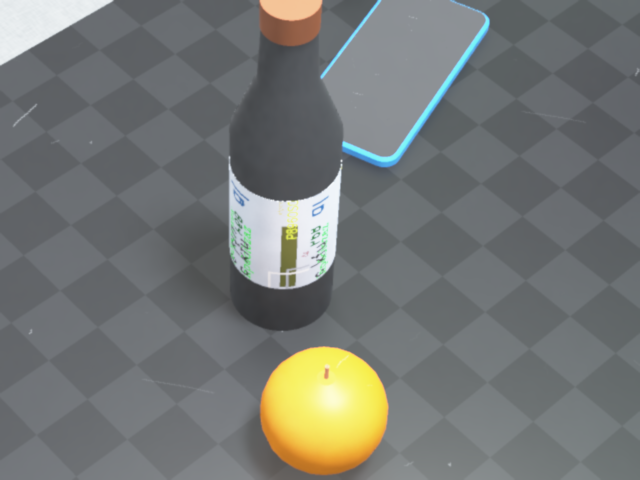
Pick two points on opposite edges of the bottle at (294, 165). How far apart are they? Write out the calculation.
True size ≈ 5.9 cm
Opposite edges: (229, 165), (341, 165)
Size in the image = 341 − 229 = 112 px
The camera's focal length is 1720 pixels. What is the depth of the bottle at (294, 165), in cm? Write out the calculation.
Depth = focal length × true size ÷ size in the image = 1720 × 5.9 ÷ 112 = 90.6 cm
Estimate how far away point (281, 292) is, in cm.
95.9
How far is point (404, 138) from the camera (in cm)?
107.5
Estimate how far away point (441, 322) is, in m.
1.00
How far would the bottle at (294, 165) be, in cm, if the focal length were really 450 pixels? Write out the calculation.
Depth = focal length × true size ÷ size in the image = 450 × 5.9 ÷ 112 = 23.7 cm
